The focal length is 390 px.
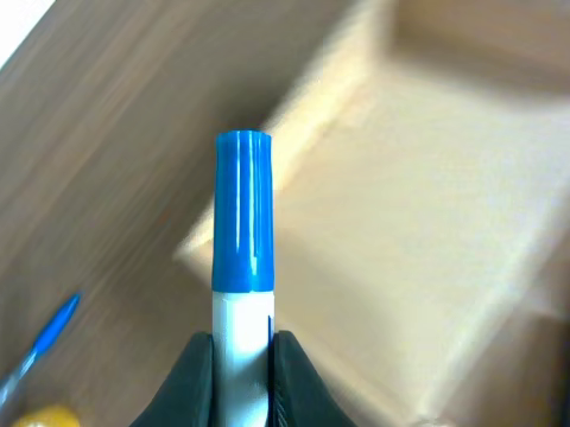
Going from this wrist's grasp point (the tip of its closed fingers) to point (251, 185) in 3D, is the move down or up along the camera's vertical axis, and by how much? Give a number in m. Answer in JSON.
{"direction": "up", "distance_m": 0.040}

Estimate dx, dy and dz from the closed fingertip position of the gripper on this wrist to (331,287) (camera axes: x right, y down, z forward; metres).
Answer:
(0.035, 0.006, 0.118)

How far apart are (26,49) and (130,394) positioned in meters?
0.341

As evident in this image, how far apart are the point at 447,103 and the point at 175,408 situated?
22.3 cm

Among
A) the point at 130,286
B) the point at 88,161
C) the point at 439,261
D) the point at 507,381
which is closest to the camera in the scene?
the point at 439,261

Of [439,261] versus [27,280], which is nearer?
[439,261]

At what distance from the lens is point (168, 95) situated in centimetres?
33.5

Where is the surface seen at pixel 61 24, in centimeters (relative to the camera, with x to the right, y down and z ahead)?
(-22.1, -18.8, 35.9)

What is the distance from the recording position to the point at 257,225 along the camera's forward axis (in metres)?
0.089

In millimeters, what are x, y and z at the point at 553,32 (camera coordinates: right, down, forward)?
(132, -89, 202)

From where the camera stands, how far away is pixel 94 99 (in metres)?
0.341

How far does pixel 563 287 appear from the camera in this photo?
28.6 centimetres

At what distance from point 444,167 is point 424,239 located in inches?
1.64

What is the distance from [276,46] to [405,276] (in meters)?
0.232

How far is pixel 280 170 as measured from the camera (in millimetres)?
236

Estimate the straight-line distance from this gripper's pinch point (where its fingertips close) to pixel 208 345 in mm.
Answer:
15

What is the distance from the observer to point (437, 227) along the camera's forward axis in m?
0.209

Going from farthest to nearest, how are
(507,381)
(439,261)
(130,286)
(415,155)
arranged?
(130,286) → (507,381) → (415,155) → (439,261)

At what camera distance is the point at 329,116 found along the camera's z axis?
0.244 meters

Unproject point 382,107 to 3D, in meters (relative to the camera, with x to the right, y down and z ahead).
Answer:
(0.058, -0.064, 0.239)

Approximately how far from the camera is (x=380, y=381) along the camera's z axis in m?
0.192

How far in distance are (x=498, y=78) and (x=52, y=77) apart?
0.367m

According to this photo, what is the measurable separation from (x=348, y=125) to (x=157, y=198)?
171mm

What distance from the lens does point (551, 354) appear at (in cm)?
27.9

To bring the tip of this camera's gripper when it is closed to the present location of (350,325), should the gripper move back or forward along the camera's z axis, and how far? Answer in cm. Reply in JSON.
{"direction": "forward", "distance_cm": 11.0}

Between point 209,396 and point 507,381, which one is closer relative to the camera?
point 209,396

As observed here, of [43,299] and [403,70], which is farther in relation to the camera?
[43,299]
